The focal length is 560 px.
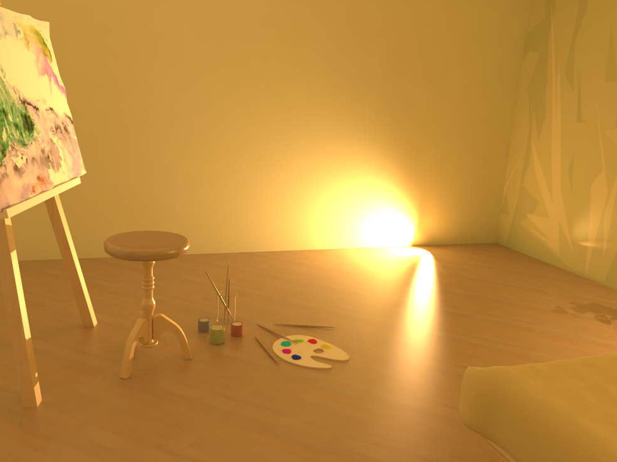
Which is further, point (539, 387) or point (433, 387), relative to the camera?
point (433, 387)

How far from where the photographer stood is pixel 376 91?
14.3ft

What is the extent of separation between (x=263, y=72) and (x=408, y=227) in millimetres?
1762

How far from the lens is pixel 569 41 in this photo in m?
4.26

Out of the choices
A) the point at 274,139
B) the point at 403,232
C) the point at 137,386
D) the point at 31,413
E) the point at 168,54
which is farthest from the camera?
the point at 403,232

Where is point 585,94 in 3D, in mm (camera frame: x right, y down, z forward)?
(2042, -1007, 4124)

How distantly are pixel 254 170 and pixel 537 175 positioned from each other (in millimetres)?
2325

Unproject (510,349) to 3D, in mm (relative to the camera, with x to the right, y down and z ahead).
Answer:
(1020, 598, 2819)

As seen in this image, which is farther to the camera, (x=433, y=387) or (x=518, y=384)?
(x=433, y=387)

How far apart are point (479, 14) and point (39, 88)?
11.4 feet

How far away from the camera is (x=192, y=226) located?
410 cm

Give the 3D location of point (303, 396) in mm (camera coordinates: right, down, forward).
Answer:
(-20, 667, 2249)

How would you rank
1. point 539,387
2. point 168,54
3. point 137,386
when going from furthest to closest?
point 168,54 > point 137,386 > point 539,387

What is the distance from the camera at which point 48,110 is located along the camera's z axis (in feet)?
8.09

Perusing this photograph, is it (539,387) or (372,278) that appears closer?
(539,387)

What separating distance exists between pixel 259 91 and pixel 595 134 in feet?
8.04

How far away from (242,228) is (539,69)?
2.72 m

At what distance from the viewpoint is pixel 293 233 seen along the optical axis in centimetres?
439

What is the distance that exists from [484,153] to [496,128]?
0.23 metres

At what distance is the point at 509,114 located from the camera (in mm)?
4818

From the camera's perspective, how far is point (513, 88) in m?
4.77

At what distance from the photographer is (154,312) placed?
302cm

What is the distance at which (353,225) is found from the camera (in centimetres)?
455
